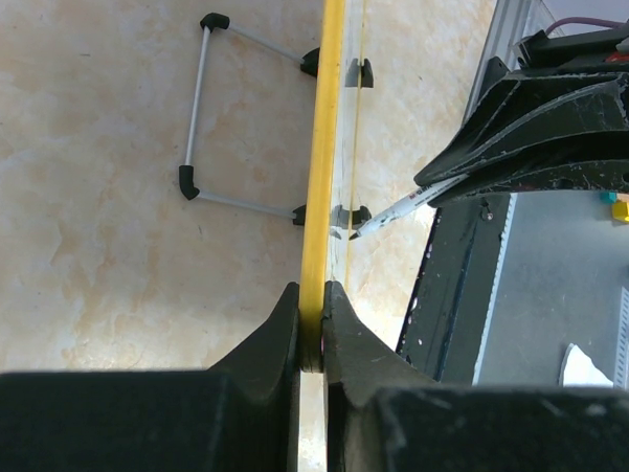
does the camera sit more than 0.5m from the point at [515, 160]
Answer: No
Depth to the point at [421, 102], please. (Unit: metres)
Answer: 0.526
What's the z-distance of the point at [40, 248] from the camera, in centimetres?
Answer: 27.9
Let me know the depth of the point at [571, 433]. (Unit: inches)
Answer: 1.2
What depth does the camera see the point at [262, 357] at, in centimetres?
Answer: 8.5
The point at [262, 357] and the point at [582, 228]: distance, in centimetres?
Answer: 77.9
